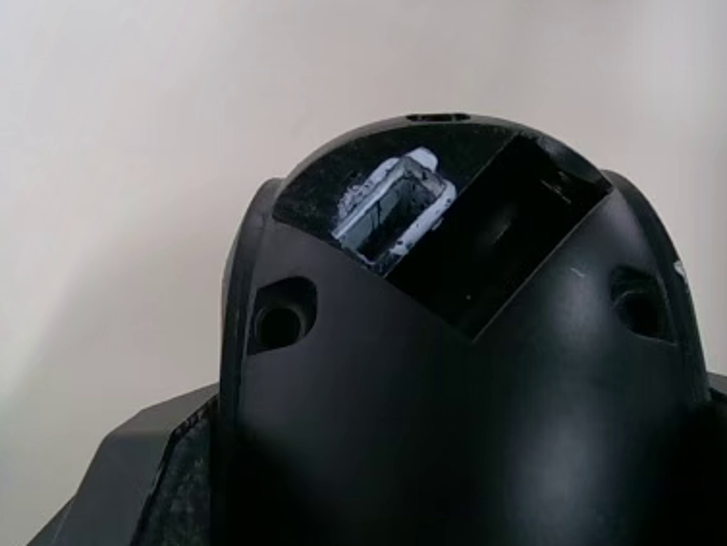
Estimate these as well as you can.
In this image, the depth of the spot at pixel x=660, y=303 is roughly 8.7 centimetres.
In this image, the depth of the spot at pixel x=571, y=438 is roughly 7.7 centimetres.
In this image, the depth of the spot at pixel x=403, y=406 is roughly 7.9 centimetres.
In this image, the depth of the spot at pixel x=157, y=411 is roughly 8.5 centimetres.
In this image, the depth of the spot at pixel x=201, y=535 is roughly 7.5 centimetres.
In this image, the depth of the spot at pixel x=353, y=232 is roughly 9.1 centimetres.
